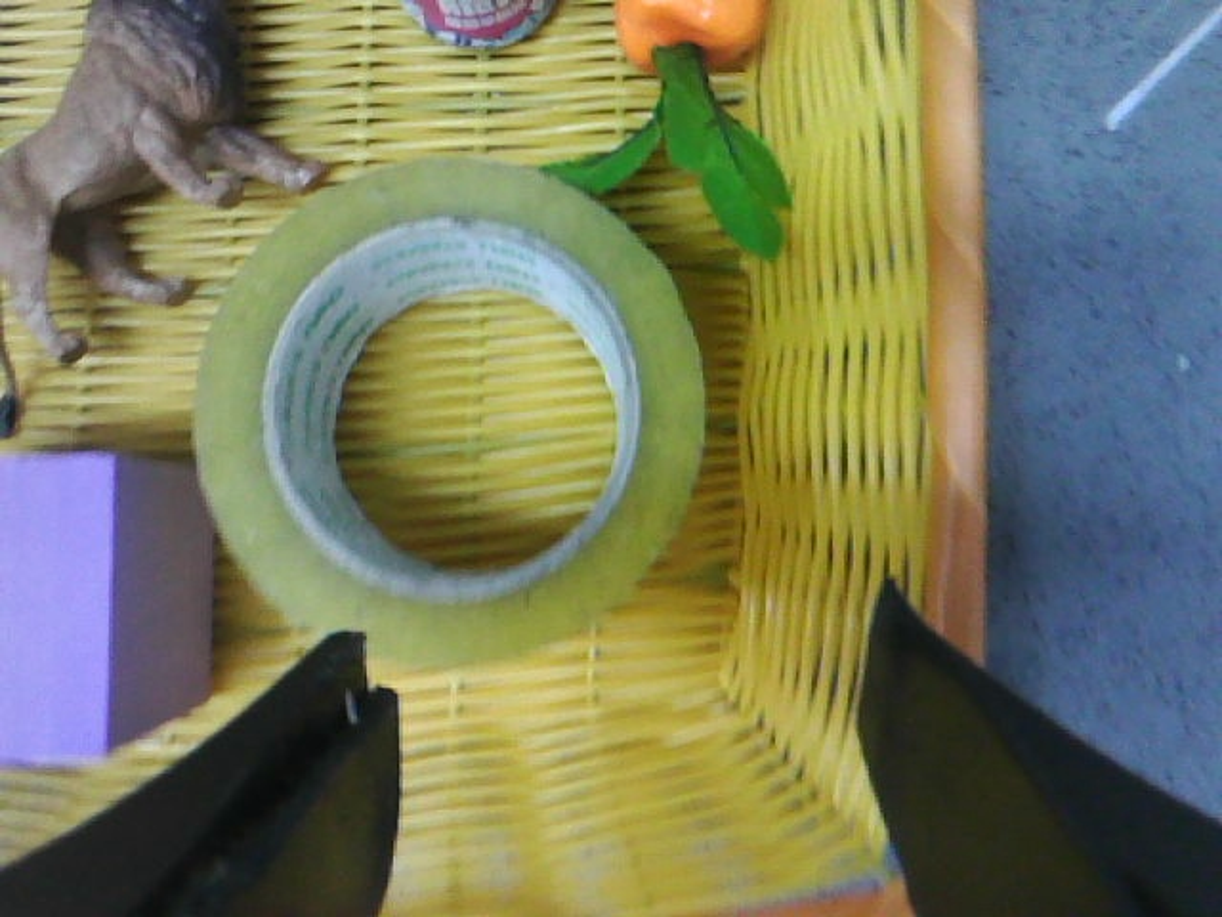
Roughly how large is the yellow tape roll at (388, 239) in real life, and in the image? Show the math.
Actual size ≈ 11.3 cm
Edge pixels: (209, 497), (688, 324)
Size in the image = sqrt((688 - 209)^2 + (497 - 324)^2) = 509 px
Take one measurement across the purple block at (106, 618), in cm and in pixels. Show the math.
Actual size ≈ 6.1 cm
Edge pixels: (106, 453), (106, 751)
Size in the image = 751 - 453 = 298 px
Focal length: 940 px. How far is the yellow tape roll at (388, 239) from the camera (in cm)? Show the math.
Depth = focal length * actual size / size in the image = 940 * 11.3 / 509 = 20.9 cm
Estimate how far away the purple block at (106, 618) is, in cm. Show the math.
Depth = focal length * actual size / size in the image = 940 * 6.1 / 298 = 19.2 cm
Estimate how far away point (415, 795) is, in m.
0.23
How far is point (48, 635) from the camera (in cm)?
19.1
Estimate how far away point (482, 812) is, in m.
0.23
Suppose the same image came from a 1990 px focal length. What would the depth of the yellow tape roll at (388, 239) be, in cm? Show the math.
Depth = focal length * actual size / size in the image = 1990 * 11.3 / 509 = 44.2 cm
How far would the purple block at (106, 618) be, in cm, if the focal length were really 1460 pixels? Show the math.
Depth = focal length * actual size / size in the image = 1460 * 6.1 / 298 = 29.9 cm
